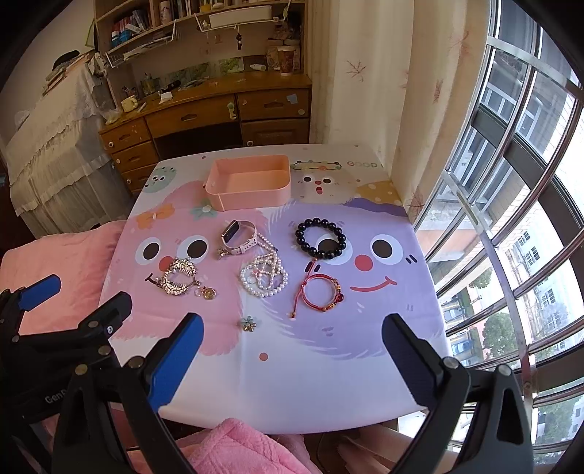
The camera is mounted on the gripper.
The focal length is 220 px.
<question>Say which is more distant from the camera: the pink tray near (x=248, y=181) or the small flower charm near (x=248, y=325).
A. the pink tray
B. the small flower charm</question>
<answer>A. the pink tray</answer>
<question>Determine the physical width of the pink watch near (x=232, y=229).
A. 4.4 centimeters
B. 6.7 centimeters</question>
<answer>B. 6.7 centimeters</answer>
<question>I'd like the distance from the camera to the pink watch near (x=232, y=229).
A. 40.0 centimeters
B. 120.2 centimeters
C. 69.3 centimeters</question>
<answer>A. 40.0 centimeters</answer>
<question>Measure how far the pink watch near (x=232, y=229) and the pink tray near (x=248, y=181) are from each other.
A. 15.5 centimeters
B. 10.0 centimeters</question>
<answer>A. 15.5 centimeters</answer>
